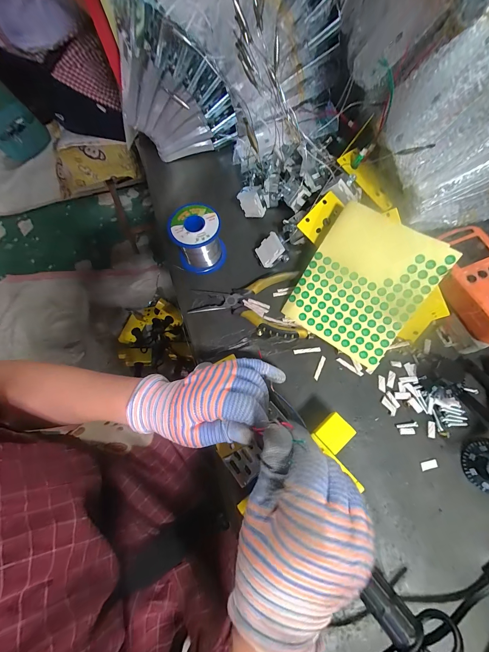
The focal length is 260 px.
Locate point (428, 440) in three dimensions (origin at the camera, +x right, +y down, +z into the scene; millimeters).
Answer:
(200, 125, 287)

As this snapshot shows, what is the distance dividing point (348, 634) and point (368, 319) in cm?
30.1

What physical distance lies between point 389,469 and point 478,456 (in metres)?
0.090

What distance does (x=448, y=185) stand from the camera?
0.302 metres

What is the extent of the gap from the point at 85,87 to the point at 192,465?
41.78 inches

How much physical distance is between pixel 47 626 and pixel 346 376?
31.1 cm

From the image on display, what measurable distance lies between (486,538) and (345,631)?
16.2cm

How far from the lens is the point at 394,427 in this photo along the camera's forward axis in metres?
0.293

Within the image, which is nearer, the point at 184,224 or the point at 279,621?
the point at 279,621

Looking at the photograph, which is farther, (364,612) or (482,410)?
(482,410)

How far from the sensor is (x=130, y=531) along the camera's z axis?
28.7 centimetres

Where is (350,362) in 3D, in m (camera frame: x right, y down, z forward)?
(0.126, 0.044, 0.316)

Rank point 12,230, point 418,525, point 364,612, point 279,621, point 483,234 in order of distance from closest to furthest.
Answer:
point 279,621
point 364,612
point 418,525
point 483,234
point 12,230

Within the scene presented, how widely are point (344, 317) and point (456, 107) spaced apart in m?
0.221

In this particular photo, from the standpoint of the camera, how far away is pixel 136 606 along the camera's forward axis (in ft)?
0.836

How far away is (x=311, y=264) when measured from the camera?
0.327m

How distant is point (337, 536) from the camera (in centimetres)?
14.8

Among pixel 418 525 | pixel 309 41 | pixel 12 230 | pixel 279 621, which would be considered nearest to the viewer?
pixel 279 621

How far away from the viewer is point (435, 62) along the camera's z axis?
0.836ft

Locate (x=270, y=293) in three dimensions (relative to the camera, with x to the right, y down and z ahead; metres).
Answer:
(0.034, -0.044, 0.357)

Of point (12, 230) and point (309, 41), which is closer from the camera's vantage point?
point (309, 41)

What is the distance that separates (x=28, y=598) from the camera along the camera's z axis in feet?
0.539

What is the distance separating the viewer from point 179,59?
0.325m
